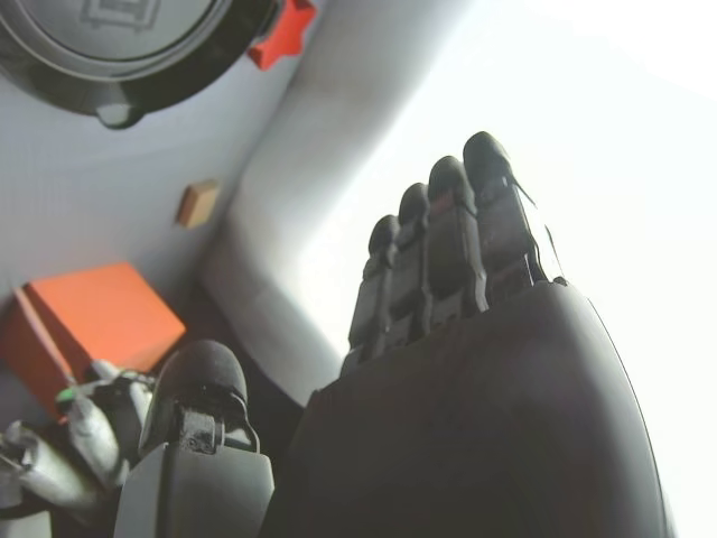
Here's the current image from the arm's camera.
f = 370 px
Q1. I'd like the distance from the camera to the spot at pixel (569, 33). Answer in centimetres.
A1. Roughly 30.0 centimeters.

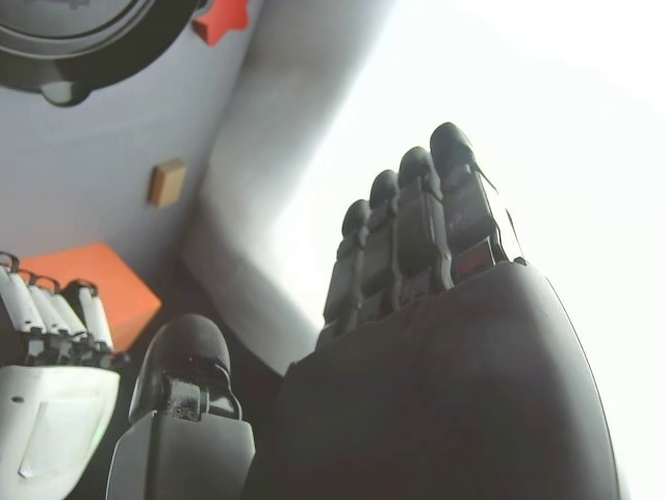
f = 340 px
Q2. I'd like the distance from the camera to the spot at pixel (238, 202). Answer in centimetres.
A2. Roughly 47.0 centimeters.

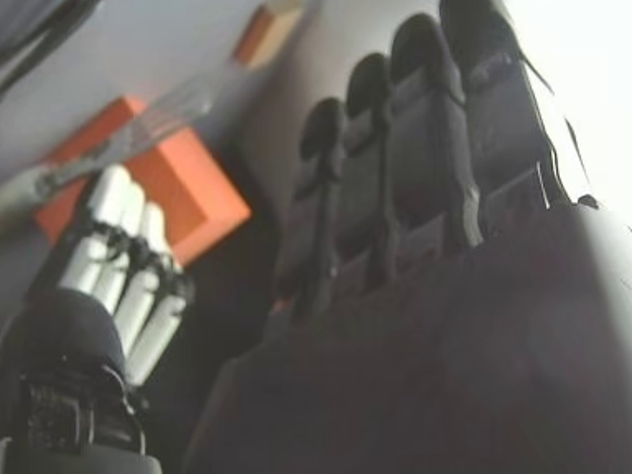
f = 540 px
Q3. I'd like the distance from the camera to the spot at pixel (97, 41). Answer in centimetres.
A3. Roughly 28.7 centimeters.

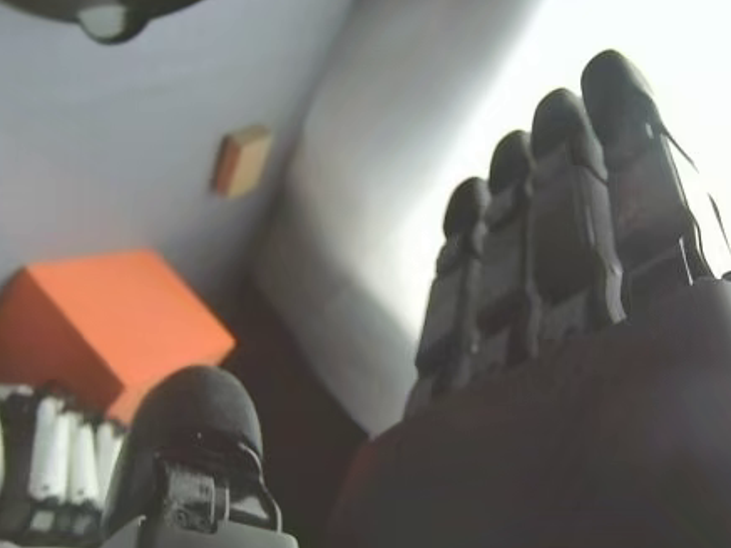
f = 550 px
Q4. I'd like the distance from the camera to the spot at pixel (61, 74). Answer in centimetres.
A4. Roughly 28.3 centimeters.

